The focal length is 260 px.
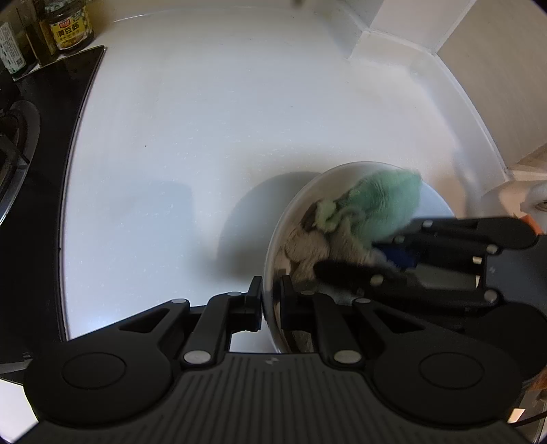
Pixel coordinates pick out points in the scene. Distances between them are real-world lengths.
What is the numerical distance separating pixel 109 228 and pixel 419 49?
453 mm

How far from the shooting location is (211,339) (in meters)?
0.07

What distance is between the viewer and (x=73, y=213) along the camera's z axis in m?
0.17

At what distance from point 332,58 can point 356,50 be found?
0.04 meters

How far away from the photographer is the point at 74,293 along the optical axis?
0.15 metres

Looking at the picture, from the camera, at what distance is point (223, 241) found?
18.7cm

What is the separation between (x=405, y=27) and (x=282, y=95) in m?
0.23

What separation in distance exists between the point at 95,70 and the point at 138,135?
0.470 ft

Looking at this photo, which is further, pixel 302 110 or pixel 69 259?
pixel 302 110

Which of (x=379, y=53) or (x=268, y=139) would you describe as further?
(x=379, y=53)

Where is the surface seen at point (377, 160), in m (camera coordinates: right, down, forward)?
(0.107, -0.066, 0.243)

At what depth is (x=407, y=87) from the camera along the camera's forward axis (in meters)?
0.30

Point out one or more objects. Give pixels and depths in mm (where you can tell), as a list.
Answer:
- bunched cloth (386, 202)
- white countertop (191, 130): 210 mm
- white bowl (294, 202)

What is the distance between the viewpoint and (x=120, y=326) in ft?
0.22

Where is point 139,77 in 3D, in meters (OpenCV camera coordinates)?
(-0.148, -0.160, 0.218)

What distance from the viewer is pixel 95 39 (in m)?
0.23

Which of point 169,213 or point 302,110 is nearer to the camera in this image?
point 169,213

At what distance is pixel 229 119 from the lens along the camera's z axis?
22.1 cm
